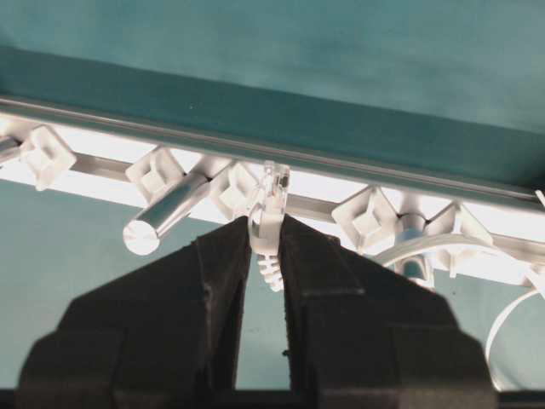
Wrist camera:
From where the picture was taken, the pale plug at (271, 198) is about 15 centimeters away.
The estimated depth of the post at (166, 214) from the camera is 18 centimeters.
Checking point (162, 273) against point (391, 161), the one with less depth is point (162, 273).
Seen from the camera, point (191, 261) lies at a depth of 10 centimeters.
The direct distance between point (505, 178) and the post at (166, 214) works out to 13 centimeters.
